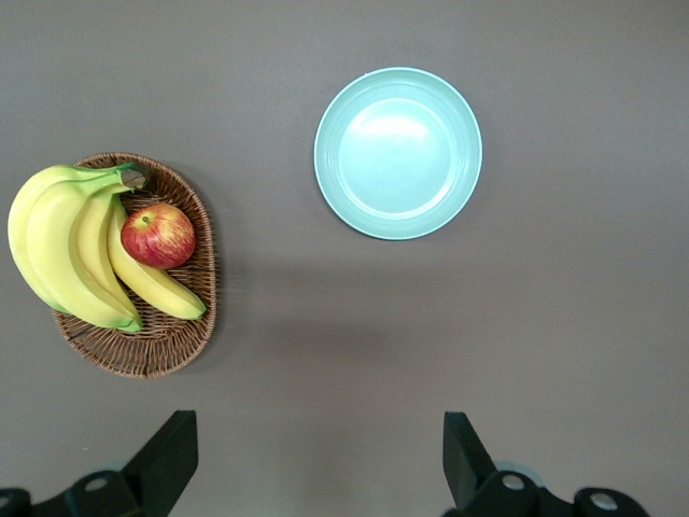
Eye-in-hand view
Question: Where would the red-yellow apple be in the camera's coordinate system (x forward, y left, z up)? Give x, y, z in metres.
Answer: 0.457, 0.208, 0.029

